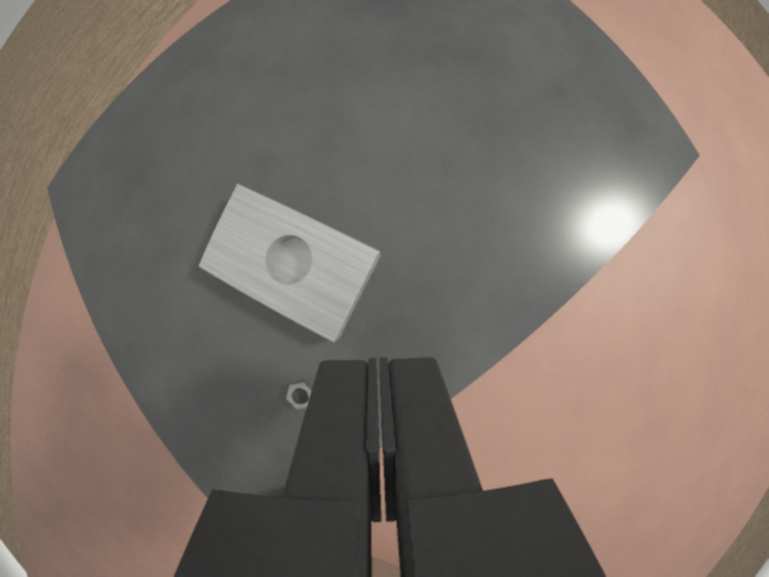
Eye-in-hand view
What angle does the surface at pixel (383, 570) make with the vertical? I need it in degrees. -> 0 degrees.
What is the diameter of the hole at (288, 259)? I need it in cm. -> 2.2cm.
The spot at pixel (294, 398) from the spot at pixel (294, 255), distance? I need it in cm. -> 7.0cm.
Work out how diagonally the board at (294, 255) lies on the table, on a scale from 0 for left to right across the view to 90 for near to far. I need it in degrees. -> 27 degrees.
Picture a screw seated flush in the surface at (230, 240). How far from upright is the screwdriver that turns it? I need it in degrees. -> 0 degrees.
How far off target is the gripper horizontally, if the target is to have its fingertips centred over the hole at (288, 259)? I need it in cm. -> 6.0cm.
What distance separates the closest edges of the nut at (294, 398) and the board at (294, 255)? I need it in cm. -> 2.7cm.
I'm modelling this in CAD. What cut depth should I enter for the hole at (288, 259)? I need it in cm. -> 1.1cm.
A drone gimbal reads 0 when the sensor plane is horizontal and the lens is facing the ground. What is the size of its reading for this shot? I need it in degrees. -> 2 degrees.
